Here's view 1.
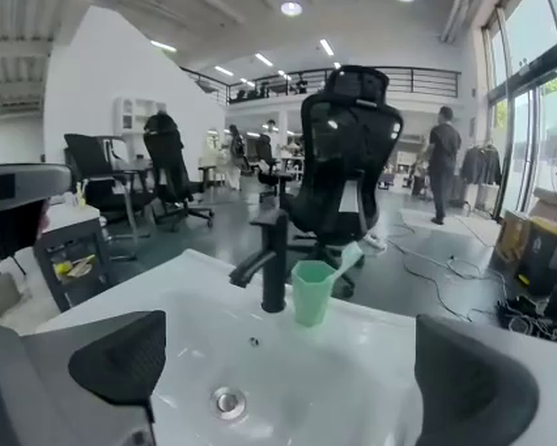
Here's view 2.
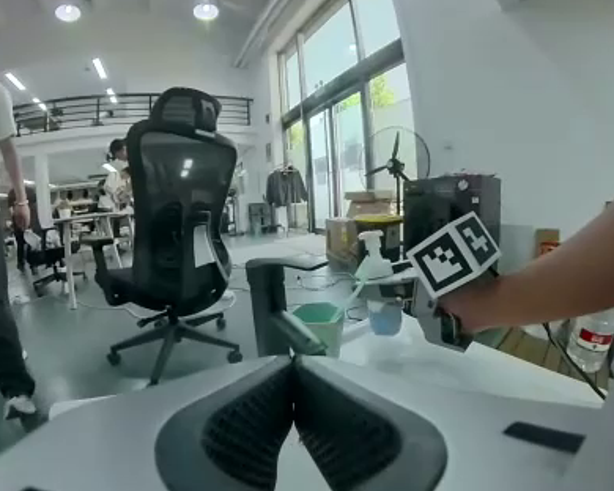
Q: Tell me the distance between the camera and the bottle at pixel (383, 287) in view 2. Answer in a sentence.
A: Relative to the camera, the bottle at pixel (383, 287) in view 2 sits at a depth of 31.9 cm.
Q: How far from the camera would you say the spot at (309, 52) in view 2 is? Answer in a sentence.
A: Judging by eye, the spot at (309, 52) in view 2 is 427.4 cm from the camera.
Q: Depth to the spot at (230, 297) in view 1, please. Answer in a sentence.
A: Relative to the camera, the spot at (230, 297) in view 1 sits at a depth of 37.9 cm.
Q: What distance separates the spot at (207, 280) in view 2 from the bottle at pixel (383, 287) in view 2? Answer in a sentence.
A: Going straight from the spot at (207, 280) in view 2 to the bottle at pixel (383, 287) in view 2 covers 79.9 cm.
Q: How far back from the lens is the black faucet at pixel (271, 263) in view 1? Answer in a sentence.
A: The image puts the black faucet at pixel (271, 263) in view 1 at a depth of 30.5 cm.
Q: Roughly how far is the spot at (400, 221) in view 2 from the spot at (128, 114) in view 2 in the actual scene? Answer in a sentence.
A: A straight line from the spot at (400, 221) in view 2 to the spot at (128, 114) in view 2 would be 614.1 cm long.
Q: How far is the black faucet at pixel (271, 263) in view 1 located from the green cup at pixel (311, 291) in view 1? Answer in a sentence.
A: The vector from the black faucet at pixel (271, 263) in view 1 to the green cup at pixel (311, 291) in view 1 has a length of 7.5 cm.
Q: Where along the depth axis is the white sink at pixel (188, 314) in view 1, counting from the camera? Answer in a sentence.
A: Looking through the camera, the white sink at pixel (188, 314) in view 1 is about 33.0 cm away.
